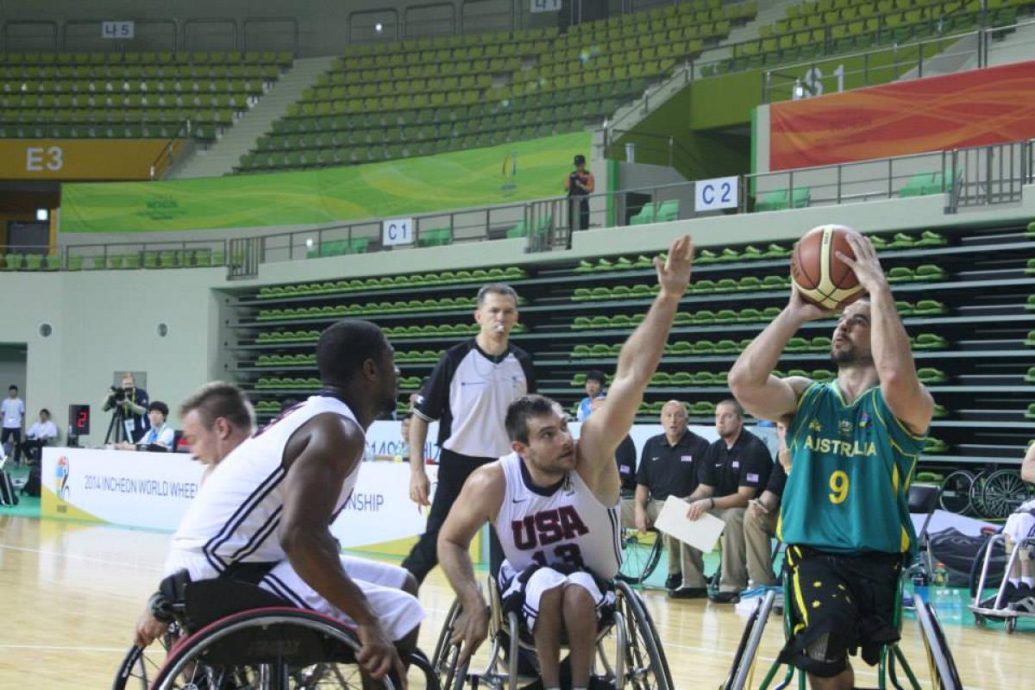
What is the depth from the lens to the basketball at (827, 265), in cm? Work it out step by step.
Edge pixels: (830, 224), (829, 311)
True size across the line of sight ~ 24.7 cm
Apparent size = sqrt((830 - 829)**2 + (311 - 224)**2) = 87 px
Focal length ~ 1300 px
Depth = focal length * true size / apparent size = 1300 * 24.7 / 87 = 369.1 cm
